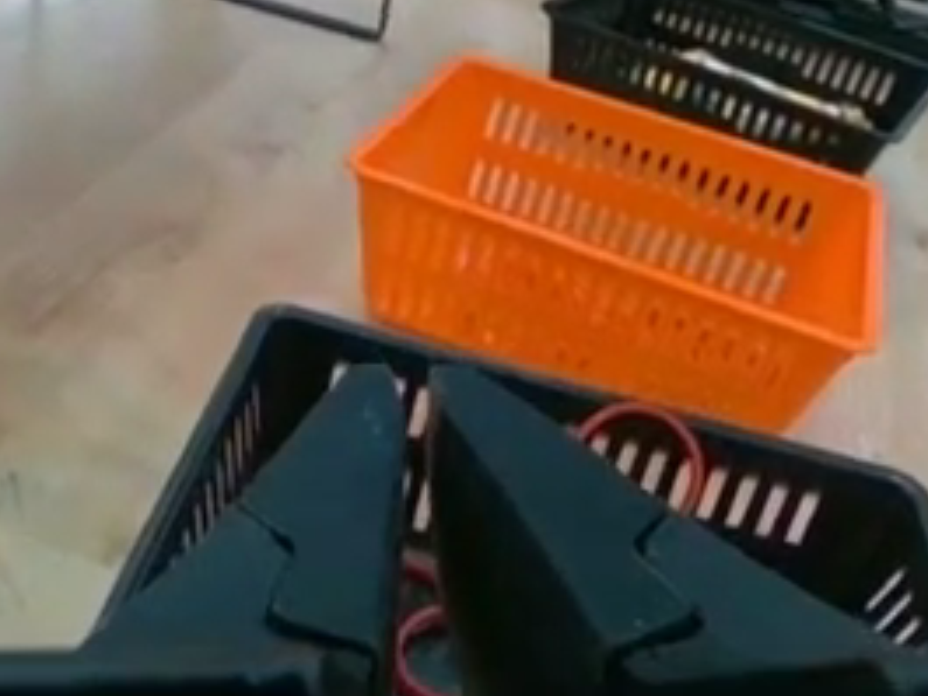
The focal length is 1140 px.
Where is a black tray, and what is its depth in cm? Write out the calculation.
Pixel: (618, 43)
Edges: (544, 5), (910, 124)
Size in the image = sqrt((910 - 544)^2 + (124 - 5)^2) = 385 px
Real size ≈ 16.9 cm
Depth = focal length * real size / size in the image = 1140 * 16.9 / 385 = 50.0 cm
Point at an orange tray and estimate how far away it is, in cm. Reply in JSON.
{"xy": [632, 295], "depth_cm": 31.6}
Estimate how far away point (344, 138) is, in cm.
48.4
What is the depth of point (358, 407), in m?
0.09
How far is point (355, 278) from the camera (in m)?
0.39
